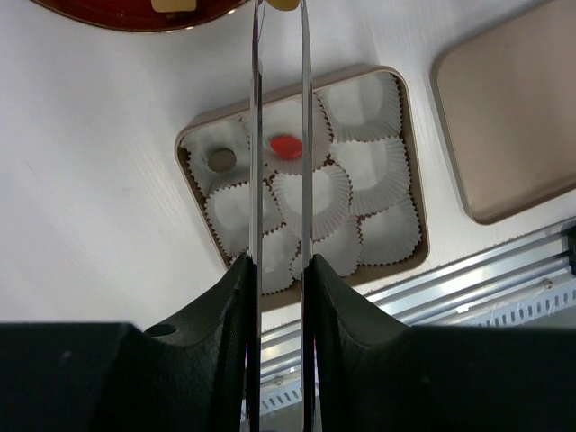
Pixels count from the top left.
1. Which direction and how far sideways to align the fingertips with the red plate seen at <124, 15>? Tell me briefly.
Roughly 122 mm to the left.
2. How far ahead of the fingertips, along the gripper's axis, is the red plate seen at <124, 15>? Tell me briefly.
Estimated 212 mm.
